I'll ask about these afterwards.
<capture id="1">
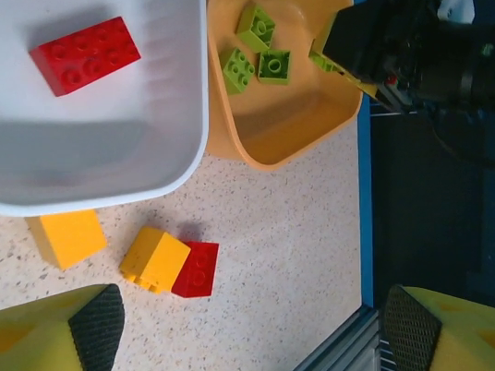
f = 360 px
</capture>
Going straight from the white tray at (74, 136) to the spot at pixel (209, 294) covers 0.18 meters.
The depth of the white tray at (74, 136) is 0.25 meters.
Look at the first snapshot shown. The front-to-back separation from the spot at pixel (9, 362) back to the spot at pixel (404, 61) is 0.18 meters.
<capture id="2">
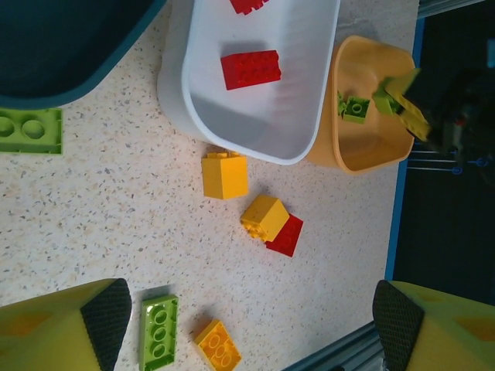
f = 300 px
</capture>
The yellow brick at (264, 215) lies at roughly 0.32 meters from the camera.
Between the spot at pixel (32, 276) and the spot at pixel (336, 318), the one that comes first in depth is the spot at pixel (32, 276).
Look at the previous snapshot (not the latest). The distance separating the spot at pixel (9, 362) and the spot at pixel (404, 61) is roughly 0.26 meters.
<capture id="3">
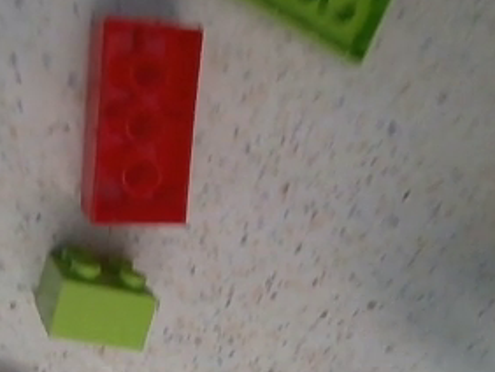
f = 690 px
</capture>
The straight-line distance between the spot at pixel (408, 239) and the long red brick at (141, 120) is 0.14 meters.
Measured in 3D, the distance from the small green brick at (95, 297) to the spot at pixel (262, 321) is 0.09 meters.
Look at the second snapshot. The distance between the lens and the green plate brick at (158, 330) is 0.27 meters.
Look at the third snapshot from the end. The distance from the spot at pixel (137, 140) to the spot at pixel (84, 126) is 0.04 meters.
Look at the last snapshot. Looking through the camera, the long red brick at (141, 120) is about 0.21 meters away.
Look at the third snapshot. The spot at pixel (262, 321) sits 0.27 meters from the camera.
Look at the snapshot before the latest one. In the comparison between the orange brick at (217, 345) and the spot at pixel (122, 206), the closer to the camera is the spot at pixel (122, 206).
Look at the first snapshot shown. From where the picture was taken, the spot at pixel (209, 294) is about 0.33 meters away.
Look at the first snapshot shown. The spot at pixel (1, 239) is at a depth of 0.22 meters.
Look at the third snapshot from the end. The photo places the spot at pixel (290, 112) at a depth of 0.43 meters.
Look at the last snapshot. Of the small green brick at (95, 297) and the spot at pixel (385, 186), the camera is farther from the spot at pixel (385, 186).
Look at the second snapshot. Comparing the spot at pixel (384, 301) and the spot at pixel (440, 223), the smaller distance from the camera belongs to the spot at pixel (384, 301).
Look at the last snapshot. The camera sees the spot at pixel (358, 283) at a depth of 0.29 meters.
